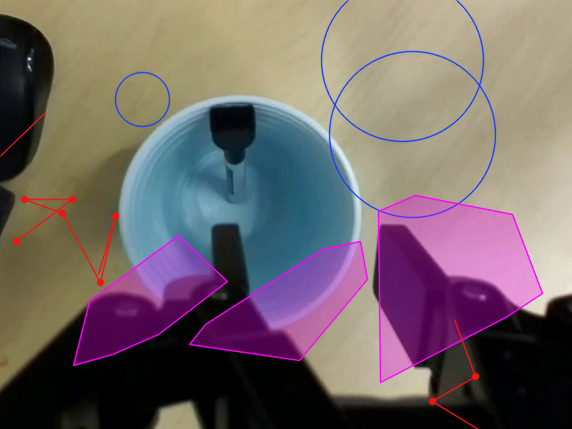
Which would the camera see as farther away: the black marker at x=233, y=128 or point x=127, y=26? point x=127, y=26
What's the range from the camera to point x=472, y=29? 36.9 cm
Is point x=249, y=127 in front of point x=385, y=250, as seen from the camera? no
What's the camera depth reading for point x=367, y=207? 37.0 cm
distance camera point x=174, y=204 33.0 cm
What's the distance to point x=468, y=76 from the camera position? 37.0 cm
